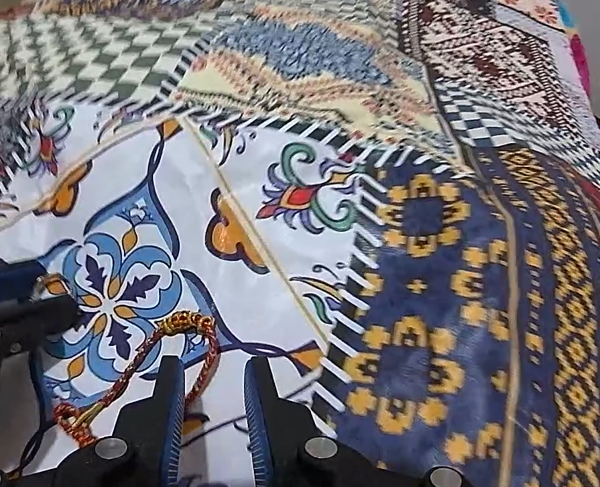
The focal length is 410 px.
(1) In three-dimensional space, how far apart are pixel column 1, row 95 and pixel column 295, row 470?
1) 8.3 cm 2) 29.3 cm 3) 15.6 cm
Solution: 2
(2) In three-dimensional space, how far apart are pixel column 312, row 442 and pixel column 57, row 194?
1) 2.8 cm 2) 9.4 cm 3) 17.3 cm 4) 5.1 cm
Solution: 3
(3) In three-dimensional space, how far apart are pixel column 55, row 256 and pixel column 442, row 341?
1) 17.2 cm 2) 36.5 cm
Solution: 1
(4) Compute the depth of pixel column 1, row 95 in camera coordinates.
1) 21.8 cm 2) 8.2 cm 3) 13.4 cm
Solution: 1
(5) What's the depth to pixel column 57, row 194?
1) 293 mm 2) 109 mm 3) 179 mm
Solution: 3
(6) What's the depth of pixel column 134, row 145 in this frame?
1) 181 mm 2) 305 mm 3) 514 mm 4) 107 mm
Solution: 1
